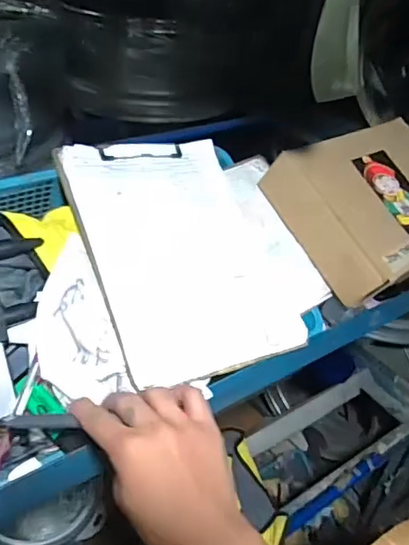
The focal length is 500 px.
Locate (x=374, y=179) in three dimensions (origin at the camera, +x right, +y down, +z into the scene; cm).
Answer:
(23.0, -12.7, 68.8)

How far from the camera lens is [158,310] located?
533 mm

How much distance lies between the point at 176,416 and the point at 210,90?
3.549 feet

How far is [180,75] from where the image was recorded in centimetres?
126.9

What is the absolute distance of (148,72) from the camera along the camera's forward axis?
124.5 centimetres

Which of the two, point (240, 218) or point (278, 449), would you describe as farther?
point (278, 449)

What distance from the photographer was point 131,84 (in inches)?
49.19

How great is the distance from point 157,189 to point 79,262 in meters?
0.16

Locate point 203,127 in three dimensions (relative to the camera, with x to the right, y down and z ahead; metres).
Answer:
(-0.003, -0.389, 1.336)

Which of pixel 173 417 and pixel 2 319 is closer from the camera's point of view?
pixel 173 417

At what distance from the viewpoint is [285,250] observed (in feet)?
2.19

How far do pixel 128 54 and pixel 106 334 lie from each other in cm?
94.9

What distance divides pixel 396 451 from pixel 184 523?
1.22 metres

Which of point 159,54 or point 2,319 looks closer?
point 2,319

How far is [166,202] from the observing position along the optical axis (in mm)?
613

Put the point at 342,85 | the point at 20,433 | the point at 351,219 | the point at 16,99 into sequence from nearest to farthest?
the point at 342,85
the point at 20,433
the point at 351,219
the point at 16,99

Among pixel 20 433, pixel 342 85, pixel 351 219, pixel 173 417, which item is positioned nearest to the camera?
pixel 173 417

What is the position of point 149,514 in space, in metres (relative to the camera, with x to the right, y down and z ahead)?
(-0.038, 0.166, 0.346)

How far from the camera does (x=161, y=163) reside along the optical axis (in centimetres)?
64.0

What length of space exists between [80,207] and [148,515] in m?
0.33

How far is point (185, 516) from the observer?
34.5 centimetres

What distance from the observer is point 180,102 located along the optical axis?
1299 mm

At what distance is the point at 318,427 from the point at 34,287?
162.3 centimetres
